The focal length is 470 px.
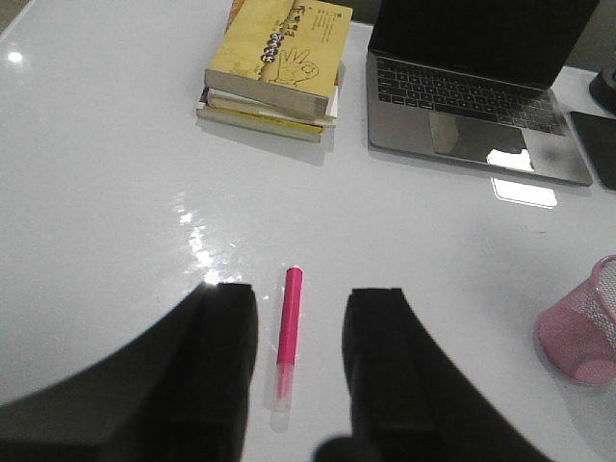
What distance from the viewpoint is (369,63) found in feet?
2.298

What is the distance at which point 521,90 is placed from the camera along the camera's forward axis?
2.396 feet

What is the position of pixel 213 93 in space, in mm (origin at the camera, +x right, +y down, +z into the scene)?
(-112, -136, 554)

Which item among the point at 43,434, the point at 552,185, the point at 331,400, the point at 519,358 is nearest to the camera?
the point at 43,434

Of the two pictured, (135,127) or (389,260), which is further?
(135,127)

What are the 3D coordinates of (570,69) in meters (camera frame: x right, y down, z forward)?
(0.453, -0.243, 0.826)

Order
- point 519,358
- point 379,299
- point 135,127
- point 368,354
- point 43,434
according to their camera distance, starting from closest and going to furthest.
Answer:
point 43,434 → point 368,354 → point 379,299 → point 519,358 → point 135,127

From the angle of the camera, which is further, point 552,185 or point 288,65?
point 552,185

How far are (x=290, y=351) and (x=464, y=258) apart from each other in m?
0.228

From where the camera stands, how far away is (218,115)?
22.26 inches

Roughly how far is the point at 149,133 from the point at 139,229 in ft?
0.445

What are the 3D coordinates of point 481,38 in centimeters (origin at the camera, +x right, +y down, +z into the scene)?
(25.6, -25.2, 70.3)

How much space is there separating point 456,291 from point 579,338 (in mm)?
114

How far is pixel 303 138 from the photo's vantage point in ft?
1.905

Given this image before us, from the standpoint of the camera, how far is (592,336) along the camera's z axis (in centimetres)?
40.4

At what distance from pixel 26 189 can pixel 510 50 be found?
667 millimetres

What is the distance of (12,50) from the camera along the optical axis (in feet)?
1.916

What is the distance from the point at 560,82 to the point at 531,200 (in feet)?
1.041

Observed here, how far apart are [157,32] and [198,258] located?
0.378 meters

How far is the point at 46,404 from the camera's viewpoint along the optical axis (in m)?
0.066

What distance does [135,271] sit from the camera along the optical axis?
1.411ft

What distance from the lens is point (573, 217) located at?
58.9 cm

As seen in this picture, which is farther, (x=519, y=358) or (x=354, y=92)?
(x=354, y=92)
